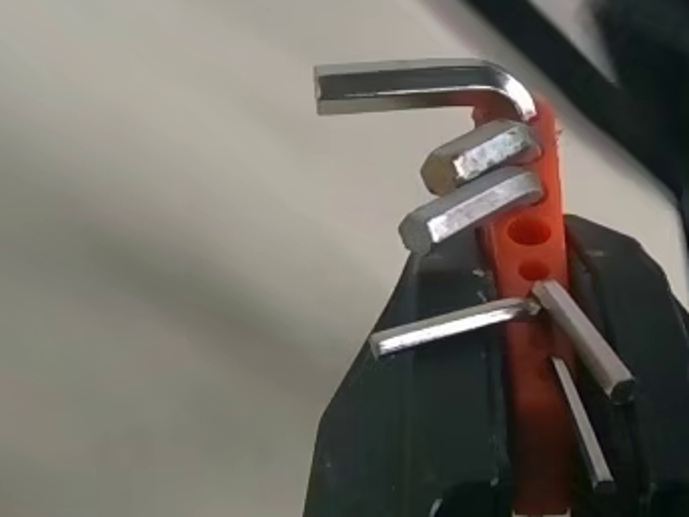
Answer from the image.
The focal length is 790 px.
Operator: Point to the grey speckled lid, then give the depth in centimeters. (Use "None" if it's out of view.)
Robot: None
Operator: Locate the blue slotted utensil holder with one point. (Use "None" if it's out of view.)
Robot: None
Operator: Compute the norm of the vector from pixel (667, 293) to pixel (565, 279). [centimeters] No need to be exact. Number only.
Robot: 1
Operator: What distance is the hex key holder at (527, 279) from the camera at, in centimeters? No need to be exact. Number only. (Use "None" if it's out of view.)
Robot: 8
